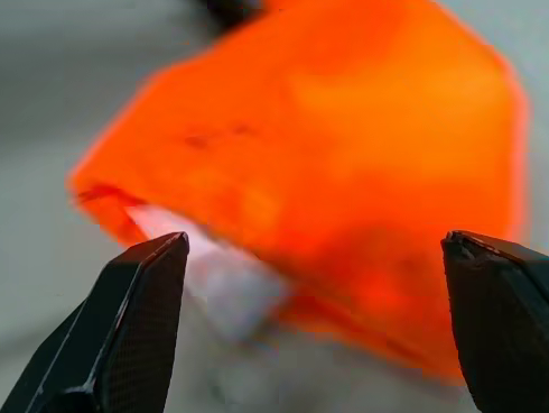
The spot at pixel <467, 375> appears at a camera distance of 3 in.
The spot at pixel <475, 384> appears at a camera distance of 3 in.
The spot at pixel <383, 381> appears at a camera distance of 5 in.
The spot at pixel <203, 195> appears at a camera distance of 6 in.
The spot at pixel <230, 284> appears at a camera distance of 5 in.
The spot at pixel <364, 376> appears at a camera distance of 5 in.
